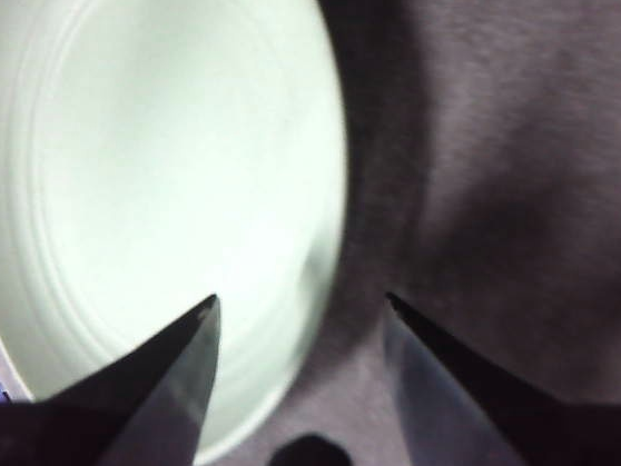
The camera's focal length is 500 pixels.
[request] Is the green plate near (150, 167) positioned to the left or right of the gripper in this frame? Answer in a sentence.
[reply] In this image, the green plate near (150, 167) sits on the gripper's left.
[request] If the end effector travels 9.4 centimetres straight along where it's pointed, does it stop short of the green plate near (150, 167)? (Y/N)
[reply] N
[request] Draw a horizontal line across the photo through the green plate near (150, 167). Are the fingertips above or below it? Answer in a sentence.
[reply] The fingertips appear below the green plate near (150, 167) in the photo.
